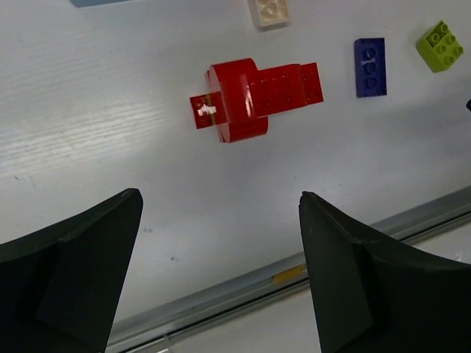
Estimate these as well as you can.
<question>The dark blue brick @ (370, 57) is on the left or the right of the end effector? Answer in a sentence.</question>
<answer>With the gripper as reference, the dark blue brick @ (370, 57) sits to the right.</answer>
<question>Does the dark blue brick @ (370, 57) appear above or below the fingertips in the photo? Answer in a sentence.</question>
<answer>The dark blue brick @ (370, 57) appears above the fingertips in the photo.</answer>
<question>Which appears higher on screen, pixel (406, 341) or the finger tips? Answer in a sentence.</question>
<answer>In the photo, the finger tips appear higher than pixel (406, 341).</answer>
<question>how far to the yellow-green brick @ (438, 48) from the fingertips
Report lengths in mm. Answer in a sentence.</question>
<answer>The yellow-green brick @ (438, 48) lies roughly 348 millimetres from the fingertips.</answer>
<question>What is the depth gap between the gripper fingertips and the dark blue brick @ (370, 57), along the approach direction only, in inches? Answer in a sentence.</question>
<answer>Projected onto the approach axis, the distance from the fingertips to the dark blue brick @ (370, 57) comes to 9.2 inches.</answer>
